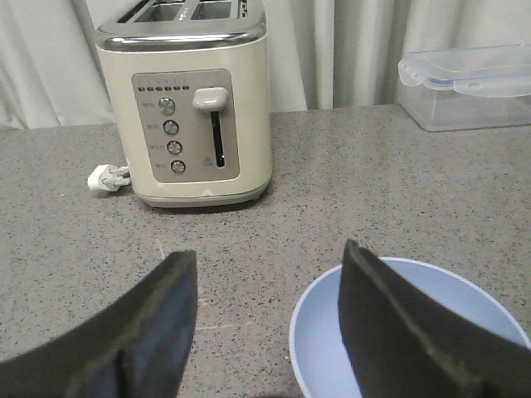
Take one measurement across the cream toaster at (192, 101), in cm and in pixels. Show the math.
Real size: about 14.0 cm
Endpoints: (112, 105), (268, 99)
Apparent size = sqrt((268 - 112)^2 + (105 - 99)^2) = 156 px
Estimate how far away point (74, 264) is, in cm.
37.4
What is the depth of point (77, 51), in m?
0.571
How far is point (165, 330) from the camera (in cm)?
8.8
